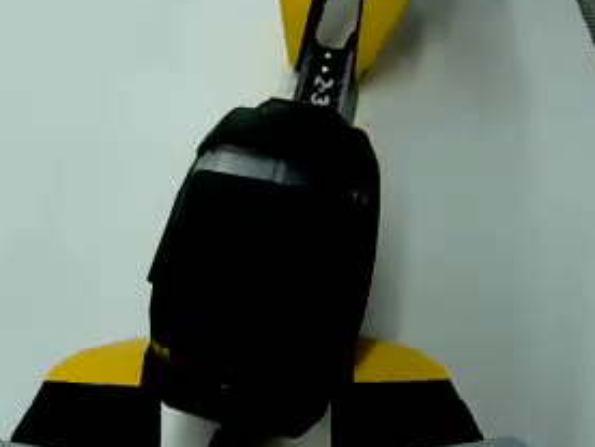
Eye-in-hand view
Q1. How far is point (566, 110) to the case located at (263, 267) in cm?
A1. 21.6 centimeters.

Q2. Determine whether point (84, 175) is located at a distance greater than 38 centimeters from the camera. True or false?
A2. False.

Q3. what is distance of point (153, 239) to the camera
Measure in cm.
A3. 17.5 centimeters.

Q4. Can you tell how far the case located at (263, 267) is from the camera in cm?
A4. 8.2 centimeters.

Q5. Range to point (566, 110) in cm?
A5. 21.6 centimeters.

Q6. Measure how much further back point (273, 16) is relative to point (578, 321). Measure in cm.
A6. 6.4 centimeters.

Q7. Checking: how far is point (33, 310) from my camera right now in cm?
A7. 15.8 centimeters.

